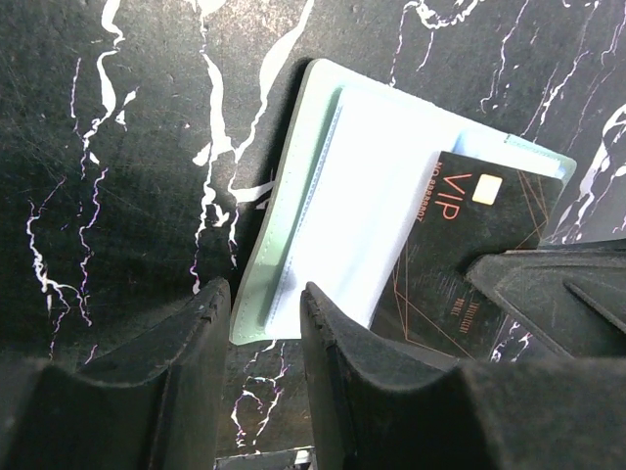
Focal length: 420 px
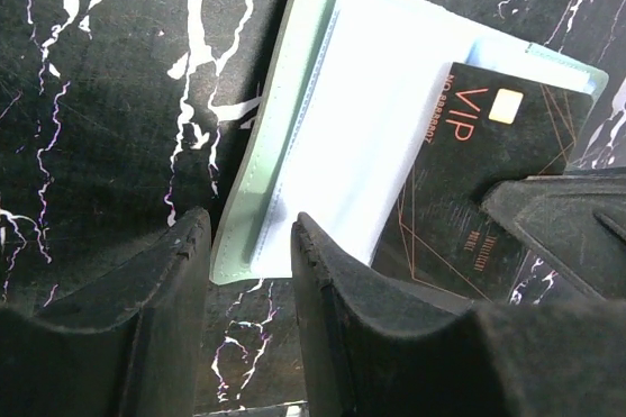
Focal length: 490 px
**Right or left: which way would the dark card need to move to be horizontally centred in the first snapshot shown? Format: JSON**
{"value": "left"}

